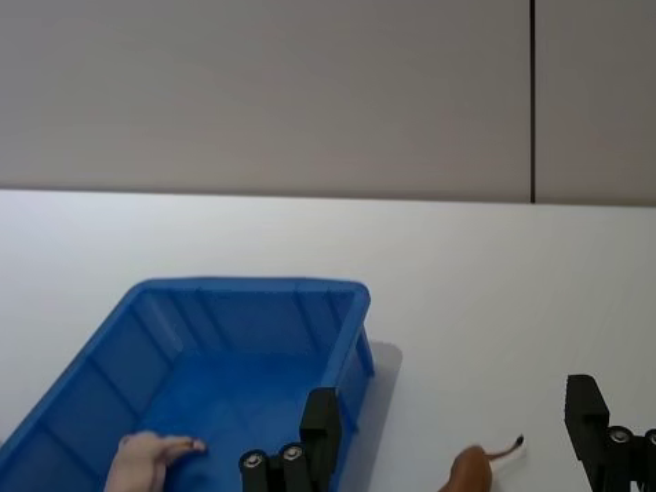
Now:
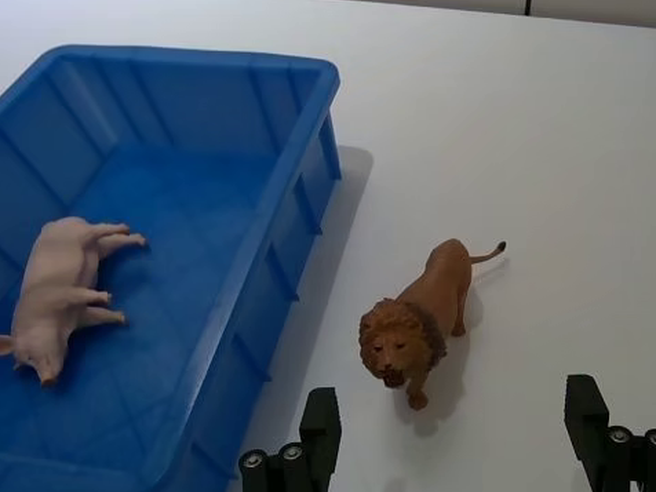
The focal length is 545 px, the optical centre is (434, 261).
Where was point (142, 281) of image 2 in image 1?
[202, 487]
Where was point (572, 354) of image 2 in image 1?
out of view
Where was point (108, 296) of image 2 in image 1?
out of view
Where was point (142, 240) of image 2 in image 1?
[203, 446]
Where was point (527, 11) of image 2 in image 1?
[532, 198]
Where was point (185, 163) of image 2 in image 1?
[239, 367]
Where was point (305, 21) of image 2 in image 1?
[340, 224]
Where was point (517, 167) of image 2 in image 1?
[531, 354]
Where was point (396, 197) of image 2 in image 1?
[424, 391]
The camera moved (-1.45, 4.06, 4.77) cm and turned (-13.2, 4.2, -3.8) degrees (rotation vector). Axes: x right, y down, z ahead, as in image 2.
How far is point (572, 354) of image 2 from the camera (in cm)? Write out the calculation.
Match in image 1: out of view, so can't triangulate
Depth ≈ 27.2 cm
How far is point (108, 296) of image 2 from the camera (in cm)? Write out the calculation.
Match in image 1: out of view, so can't triangulate
Depth ≈ 26.6 cm
